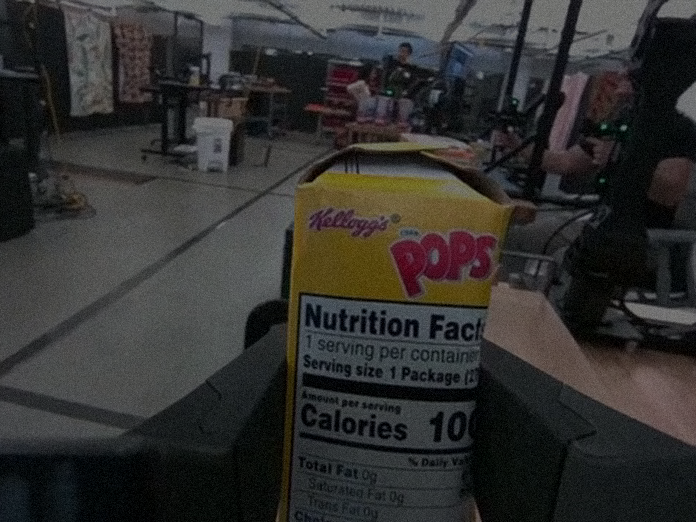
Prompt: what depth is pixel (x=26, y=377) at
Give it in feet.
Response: around 5.6 feet

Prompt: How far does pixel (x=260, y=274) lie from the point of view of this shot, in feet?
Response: around 9.6 feet

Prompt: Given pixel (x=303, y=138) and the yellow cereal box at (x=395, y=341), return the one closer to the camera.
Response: the yellow cereal box at (x=395, y=341)

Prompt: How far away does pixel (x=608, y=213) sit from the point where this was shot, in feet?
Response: around 2.1 feet

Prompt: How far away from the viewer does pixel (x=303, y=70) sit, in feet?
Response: around 18.7 feet

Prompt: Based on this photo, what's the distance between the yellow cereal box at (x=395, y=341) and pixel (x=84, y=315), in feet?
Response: around 8.1 feet

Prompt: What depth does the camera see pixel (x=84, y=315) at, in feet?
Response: around 7.1 feet

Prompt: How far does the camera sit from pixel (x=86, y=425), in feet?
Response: around 5.0 feet

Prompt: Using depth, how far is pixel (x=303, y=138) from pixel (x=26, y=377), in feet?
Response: around 16.1 feet

